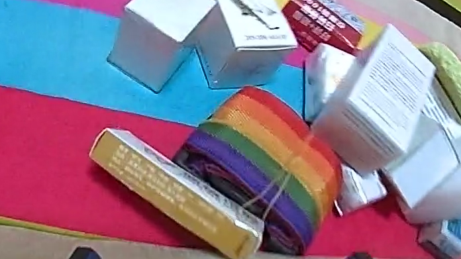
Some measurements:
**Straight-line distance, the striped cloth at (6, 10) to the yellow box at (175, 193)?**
It's about 0.142 m.

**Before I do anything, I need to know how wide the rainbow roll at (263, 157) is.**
Looks like 0.070 m.

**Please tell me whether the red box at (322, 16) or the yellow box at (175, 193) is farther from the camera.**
I'd go with the red box.

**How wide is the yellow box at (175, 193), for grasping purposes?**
0.019 m or so.

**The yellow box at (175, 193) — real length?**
Probably 0.079 m.

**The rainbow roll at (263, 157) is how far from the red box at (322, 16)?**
approx 0.125 m

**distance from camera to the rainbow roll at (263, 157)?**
Approximately 0.175 m.

